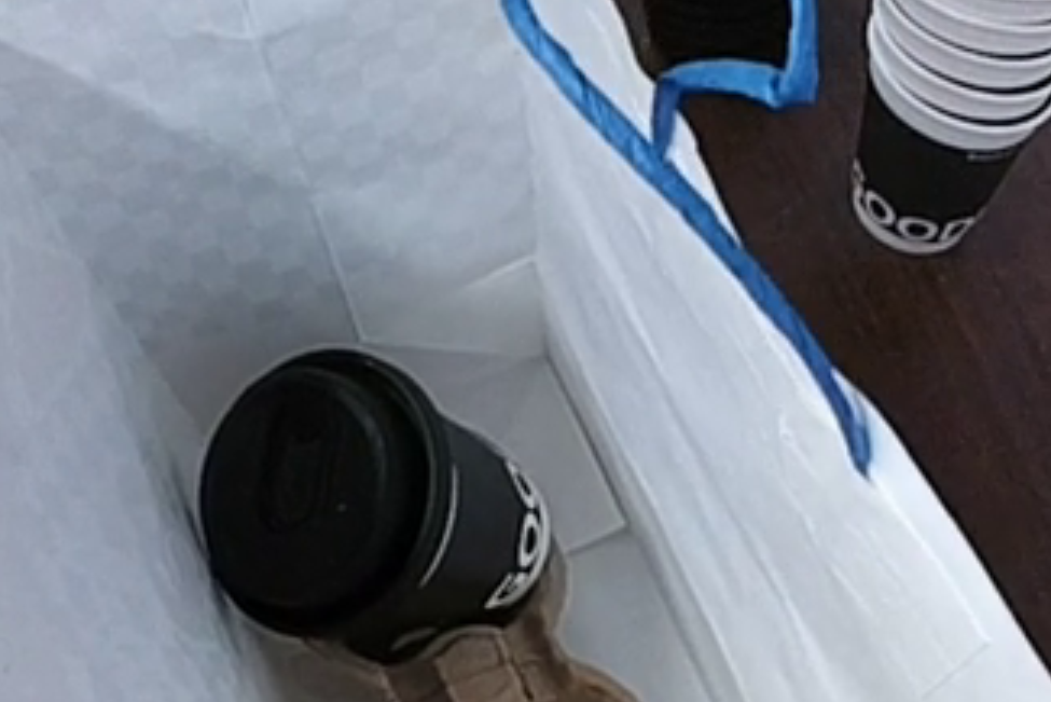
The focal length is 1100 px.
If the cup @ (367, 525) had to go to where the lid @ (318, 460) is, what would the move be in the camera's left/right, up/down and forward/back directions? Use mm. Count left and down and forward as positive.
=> 16, -18, 12
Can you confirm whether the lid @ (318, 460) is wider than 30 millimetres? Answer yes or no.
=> yes
